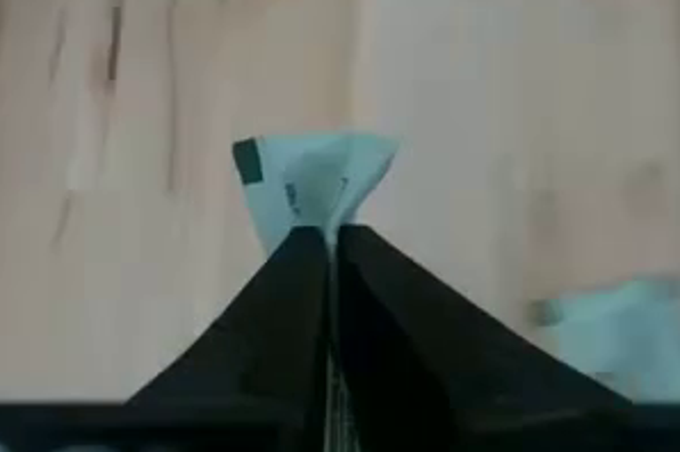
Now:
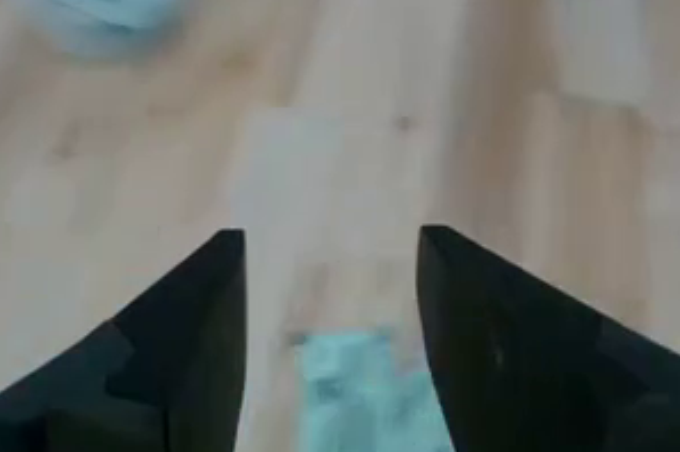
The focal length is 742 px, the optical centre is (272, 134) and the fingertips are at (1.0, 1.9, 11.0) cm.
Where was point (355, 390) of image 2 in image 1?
[653, 373]
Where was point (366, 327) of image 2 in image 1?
[634, 282]
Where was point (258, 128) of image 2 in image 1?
out of view
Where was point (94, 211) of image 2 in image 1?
[180, 151]
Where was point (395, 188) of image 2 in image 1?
[619, 50]
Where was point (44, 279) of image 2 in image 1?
[140, 271]
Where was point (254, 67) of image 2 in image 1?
out of view
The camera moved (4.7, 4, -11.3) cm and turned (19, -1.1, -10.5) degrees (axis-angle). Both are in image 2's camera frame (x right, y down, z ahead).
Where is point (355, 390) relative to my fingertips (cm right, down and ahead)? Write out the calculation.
In image 1: (653, 373)
Lens distortion: small
Corrected for the turn = (653, 373) rotated by (-19, 1.1, 10.5) degrees = (667, 784)
Disparity in y = 784 - 390 = 394 px
Pixels from centre = 784 - 134 = 650 px
Depth = (focal length * move down - pixels from centre * move ahead) / disparity = (742 * 4 - 650 * (-11.3)) / 394 = (2968 - (-7345)) / 394 = 10313 / 394 = 26.2 cm
Right of the camera = (x - centre x) * depth / focal length = (355 - 272) * 26.2 / 742 = 2.9 cm
Down from the camera = (y - centre y) * depth / focal length = (390 - 134) * 26.2 / 742 = 9.0 cm
Offset = (right, down, depth) - fingertips = (2.9, 9.0, 26.2) - (1.0, 1.9, 11.0) = (1.9, 7.1, 15.2) cm
Between the fingers? no
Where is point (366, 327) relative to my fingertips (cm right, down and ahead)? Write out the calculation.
In image 1: (634, 282)
Lens distortion: small
Corrected for the turn = (634, 282) rotated by (-19, 1.1, 10.5) degrees = (646, 650)
Disparity in y = 650 - 327 = 323 px
Pixels from centre = 650 - 134 = 516 px
Depth = (focal length * move down - pixels from centre * move ahead) / disparity = (742 * 4 - 516 * (-11.3)) / 323 = (2968 - (-5830.8)) / 323 = 8798.8 / 323 = 27.2 cm
Right of the camera = (x - centre x) * depth / focal length = (366 - 272) * 27.2 / 742 = 3.4 cm
Down from the camera = (y - centre y) * depth / focal length = (327 - 134) * 27.2 / 742 = 7.1 cm
Offset = (right, down, depth) - fingertips = (3.4, 7.1, 27.2) - (1.0, 1.9, 11.0) = (2.4, 5.2, 16.2) cm
Between the fingers? no
